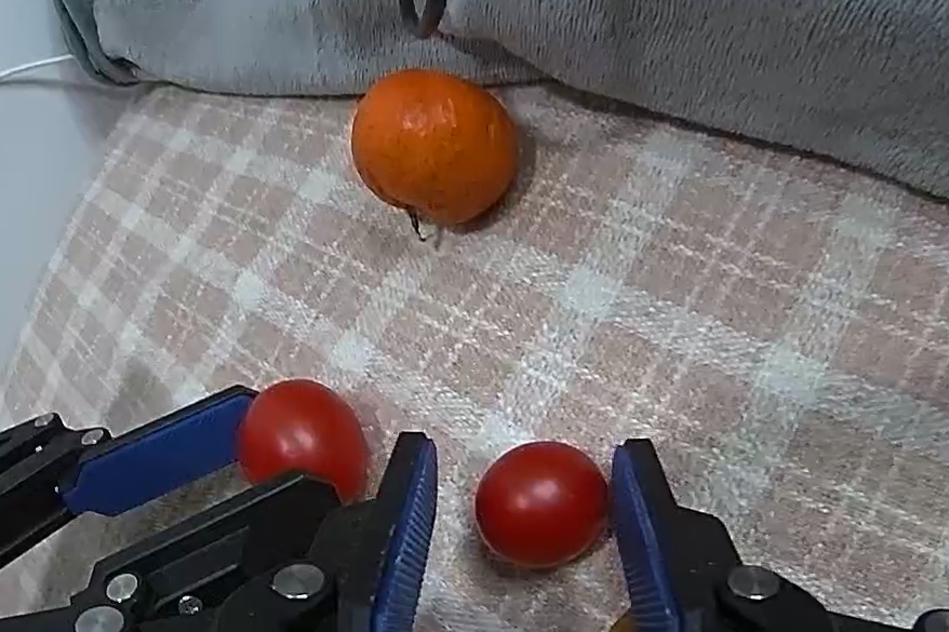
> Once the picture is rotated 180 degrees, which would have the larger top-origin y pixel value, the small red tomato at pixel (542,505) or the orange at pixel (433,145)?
The orange.
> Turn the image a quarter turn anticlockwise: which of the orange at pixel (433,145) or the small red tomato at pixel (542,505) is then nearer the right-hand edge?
The small red tomato.
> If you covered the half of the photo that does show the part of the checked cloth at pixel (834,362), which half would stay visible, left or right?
Left.
